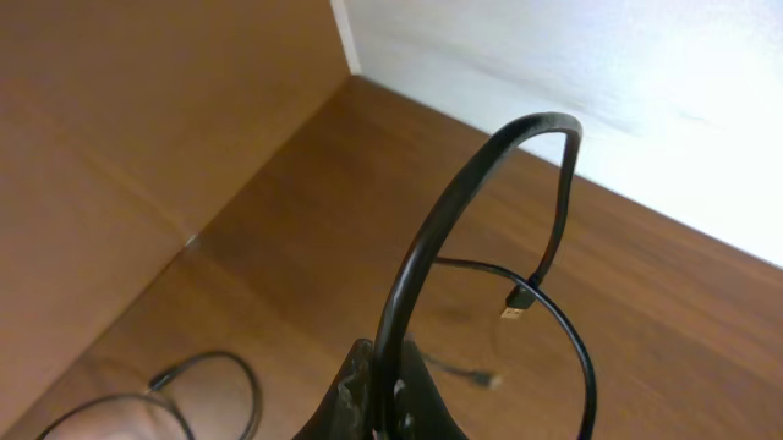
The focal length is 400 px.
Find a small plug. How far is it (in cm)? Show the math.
Location: (520, 298)
Edges: (502, 316), (528, 290)
Size in the image = sqrt((528 - 502)^2 + (316 - 290)^2) = 37 px
Physical size: about 5.0 cm
Depth = focal length * physical size / size in the image = 400 * 5.0 / 37 = 54.1 cm
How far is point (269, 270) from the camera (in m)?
0.596
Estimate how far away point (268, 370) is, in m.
0.529
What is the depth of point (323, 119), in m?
0.727
